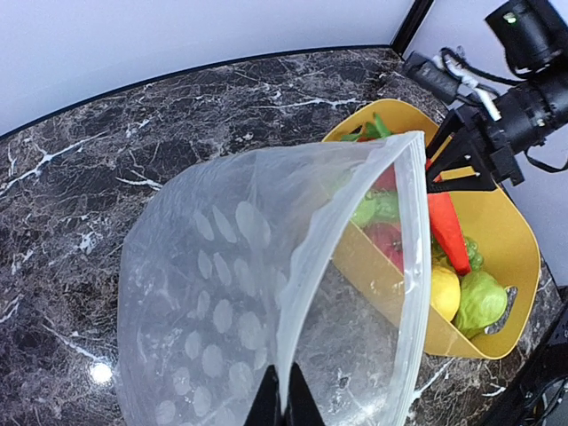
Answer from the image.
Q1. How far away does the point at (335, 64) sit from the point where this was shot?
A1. 0.551 m

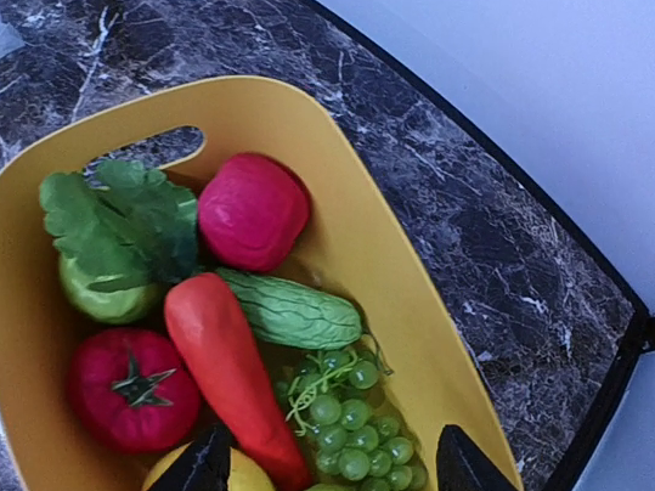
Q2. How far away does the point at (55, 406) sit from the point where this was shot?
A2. 0.179 m

